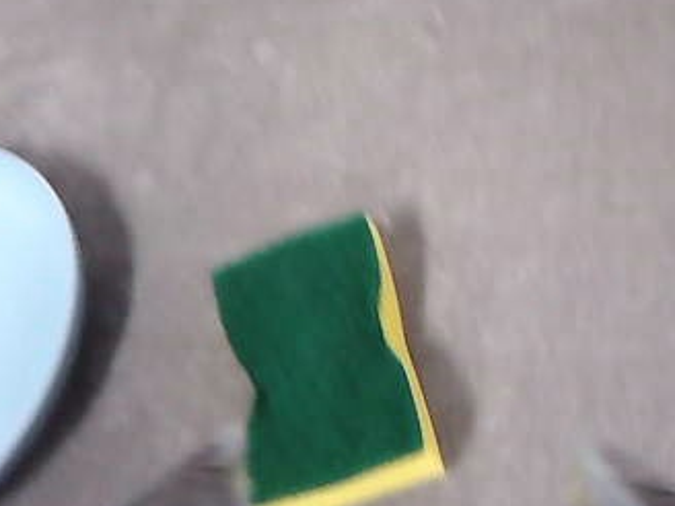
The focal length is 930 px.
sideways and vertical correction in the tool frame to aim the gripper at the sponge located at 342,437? Left 2.3 cm and down 9.2 cm.
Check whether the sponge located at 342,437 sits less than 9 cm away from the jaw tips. No.
